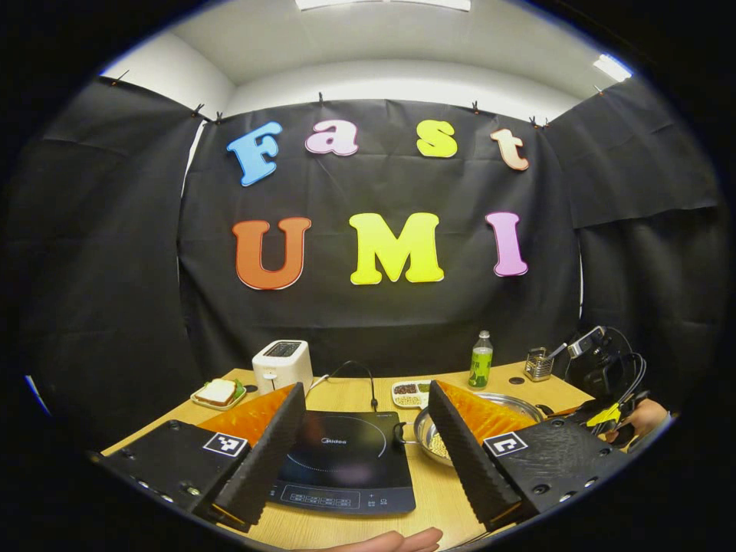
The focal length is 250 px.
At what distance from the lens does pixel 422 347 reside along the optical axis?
849 mm

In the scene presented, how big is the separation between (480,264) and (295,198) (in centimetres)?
77.3

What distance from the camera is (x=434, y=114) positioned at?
0.898 metres

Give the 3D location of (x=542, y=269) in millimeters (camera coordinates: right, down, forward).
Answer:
(731, -35, 841)

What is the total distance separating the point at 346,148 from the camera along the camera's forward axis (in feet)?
2.947

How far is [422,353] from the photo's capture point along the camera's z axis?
84.7 centimetres

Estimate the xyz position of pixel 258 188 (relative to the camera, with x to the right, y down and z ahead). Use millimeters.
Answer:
(-456, -413, 893)

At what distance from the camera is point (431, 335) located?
0.851 meters

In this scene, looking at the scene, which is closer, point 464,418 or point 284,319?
point 464,418

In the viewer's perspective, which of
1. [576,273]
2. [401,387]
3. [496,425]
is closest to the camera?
[496,425]

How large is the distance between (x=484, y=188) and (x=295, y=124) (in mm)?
904

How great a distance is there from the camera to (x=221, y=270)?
850 mm

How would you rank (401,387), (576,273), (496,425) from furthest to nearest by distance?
1. (576,273)
2. (401,387)
3. (496,425)

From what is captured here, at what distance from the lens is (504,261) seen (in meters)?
0.849

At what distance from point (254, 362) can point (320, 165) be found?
2.751 ft

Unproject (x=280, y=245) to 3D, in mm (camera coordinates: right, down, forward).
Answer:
(-333, -131, 882)

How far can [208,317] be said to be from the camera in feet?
2.708

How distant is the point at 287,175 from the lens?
89.7 cm

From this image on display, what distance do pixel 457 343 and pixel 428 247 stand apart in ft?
1.398

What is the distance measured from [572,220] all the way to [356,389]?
4.066 feet

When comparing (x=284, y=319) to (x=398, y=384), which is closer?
(x=398, y=384)

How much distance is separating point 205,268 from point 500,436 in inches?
41.48

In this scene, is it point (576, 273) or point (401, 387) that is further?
point (576, 273)
